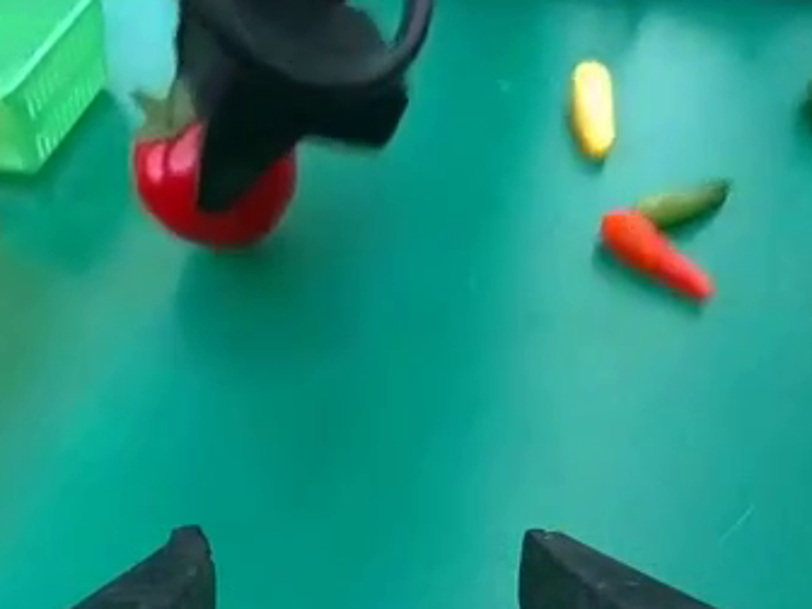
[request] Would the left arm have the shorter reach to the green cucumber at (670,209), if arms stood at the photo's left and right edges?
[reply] No.
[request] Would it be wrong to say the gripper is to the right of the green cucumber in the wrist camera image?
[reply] Yes.
